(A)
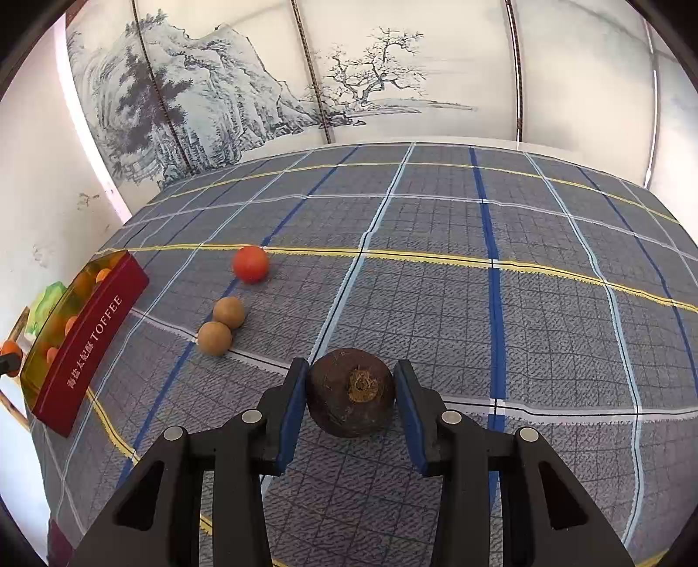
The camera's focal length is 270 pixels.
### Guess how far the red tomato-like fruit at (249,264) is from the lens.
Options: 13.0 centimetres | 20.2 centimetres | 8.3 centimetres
20.2 centimetres

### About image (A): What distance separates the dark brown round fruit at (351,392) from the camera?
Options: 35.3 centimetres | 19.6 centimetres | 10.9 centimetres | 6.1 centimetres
10.9 centimetres

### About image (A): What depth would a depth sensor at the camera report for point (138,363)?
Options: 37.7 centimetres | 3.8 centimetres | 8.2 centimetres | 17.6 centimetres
17.6 centimetres

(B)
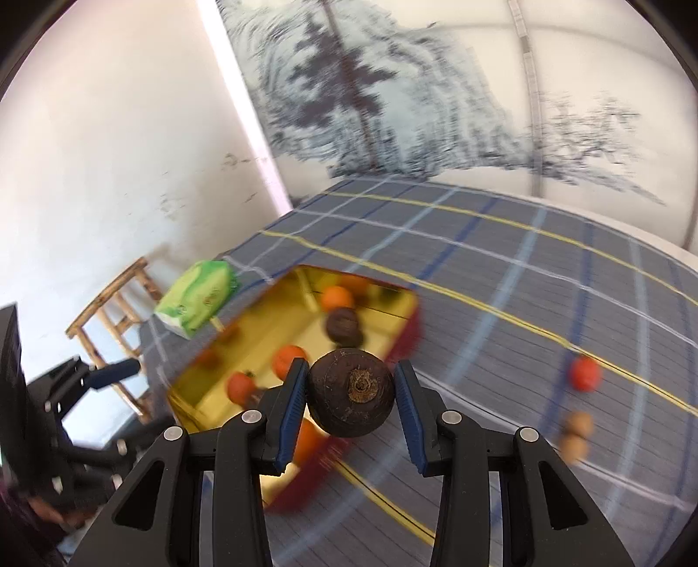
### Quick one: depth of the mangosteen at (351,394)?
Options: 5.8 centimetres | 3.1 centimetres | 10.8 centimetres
10.8 centimetres

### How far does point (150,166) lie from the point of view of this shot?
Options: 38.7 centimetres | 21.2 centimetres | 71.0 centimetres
71.0 centimetres

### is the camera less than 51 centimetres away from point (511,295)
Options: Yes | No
Yes

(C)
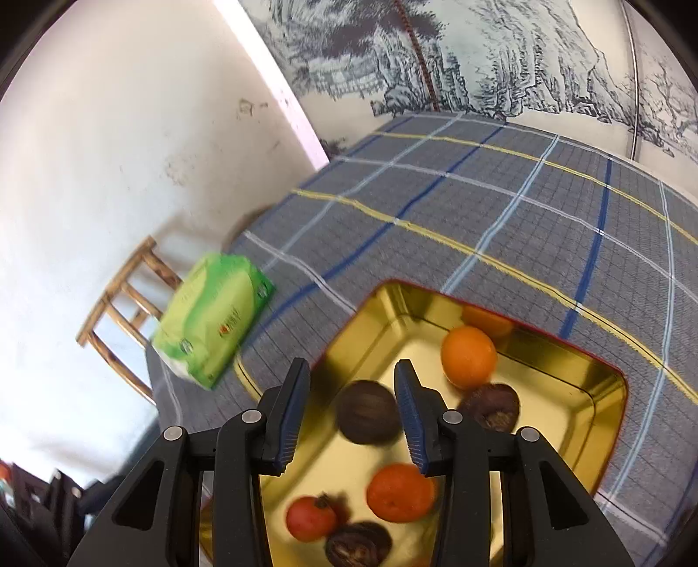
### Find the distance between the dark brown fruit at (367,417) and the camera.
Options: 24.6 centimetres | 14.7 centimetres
14.7 centimetres

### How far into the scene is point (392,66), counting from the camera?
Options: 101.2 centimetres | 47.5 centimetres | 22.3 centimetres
47.5 centimetres

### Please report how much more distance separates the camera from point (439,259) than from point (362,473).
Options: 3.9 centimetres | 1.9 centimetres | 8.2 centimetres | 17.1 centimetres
8.2 centimetres

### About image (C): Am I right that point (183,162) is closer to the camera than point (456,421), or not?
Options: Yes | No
No

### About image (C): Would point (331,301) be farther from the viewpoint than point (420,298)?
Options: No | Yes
Yes

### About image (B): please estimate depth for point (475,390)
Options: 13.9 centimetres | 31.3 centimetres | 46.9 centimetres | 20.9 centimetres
20.9 centimetres

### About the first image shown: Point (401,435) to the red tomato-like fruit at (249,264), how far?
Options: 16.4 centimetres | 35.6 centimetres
16.4 centimetres

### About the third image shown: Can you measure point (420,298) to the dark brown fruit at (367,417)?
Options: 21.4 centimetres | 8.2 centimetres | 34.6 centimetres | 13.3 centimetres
8.2 centimetres

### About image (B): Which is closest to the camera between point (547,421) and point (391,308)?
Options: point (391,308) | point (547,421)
point (547,421)

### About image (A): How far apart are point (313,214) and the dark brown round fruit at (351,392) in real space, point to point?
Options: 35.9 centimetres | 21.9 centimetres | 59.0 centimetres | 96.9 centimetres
21.9 centimetres

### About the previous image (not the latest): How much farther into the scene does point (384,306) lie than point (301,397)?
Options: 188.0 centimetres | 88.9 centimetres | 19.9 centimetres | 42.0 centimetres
19.9 centimetres

